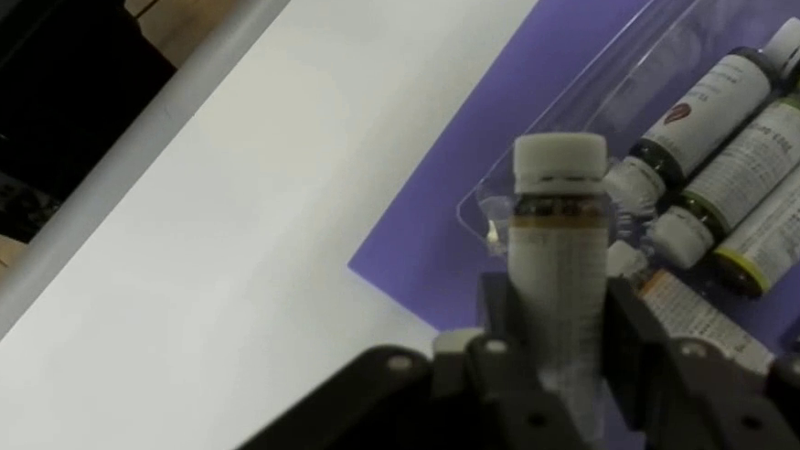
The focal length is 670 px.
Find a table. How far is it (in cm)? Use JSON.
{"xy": [261, 188], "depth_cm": 31.9}
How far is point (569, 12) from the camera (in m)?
0.316
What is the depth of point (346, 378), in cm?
11.6
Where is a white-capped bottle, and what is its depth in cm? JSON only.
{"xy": [560, 258], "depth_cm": 15.6}
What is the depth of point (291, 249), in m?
0.307
